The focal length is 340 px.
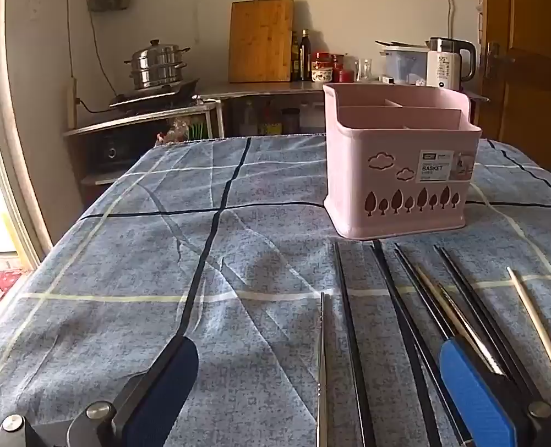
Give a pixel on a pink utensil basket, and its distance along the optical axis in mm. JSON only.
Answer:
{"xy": [402, 170], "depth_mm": 296}

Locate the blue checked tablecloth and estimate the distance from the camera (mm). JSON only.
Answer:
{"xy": [132, 258], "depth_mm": 323}

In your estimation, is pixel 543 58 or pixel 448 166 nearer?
pixel 448 166

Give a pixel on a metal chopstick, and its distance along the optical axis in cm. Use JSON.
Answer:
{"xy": [322, 412], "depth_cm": 16.8}

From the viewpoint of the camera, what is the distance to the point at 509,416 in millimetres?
55

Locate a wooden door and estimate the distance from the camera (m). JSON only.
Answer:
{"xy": [534, 27], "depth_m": 1.024}

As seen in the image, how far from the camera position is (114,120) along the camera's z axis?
1.274 m

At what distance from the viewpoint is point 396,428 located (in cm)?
15.2

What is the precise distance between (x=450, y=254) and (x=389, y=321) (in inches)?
4.36

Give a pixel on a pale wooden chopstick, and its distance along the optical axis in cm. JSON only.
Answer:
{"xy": [544, 340], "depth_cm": 17.8}

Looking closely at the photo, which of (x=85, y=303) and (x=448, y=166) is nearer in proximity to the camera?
(x=85, y=303)

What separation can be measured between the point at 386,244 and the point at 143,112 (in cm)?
128.2

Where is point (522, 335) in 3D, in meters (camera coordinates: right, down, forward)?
(0.180, 0.081, 0.190)

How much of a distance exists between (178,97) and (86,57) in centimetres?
62.2

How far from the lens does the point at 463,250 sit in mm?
287

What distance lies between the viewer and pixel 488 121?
4.253ft

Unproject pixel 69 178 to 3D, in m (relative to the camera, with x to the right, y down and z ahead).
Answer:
(-0.967, -0.222, 1.363)

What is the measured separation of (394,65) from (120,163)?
53.28 inches

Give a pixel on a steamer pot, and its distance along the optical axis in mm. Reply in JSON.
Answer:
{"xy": [158, 64], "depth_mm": 1315}

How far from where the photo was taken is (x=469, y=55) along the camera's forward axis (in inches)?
43.30

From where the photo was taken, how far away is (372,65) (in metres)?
1.535

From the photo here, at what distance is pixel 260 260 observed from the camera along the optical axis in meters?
0.300

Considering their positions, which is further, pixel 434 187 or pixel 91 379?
pixel 434 187
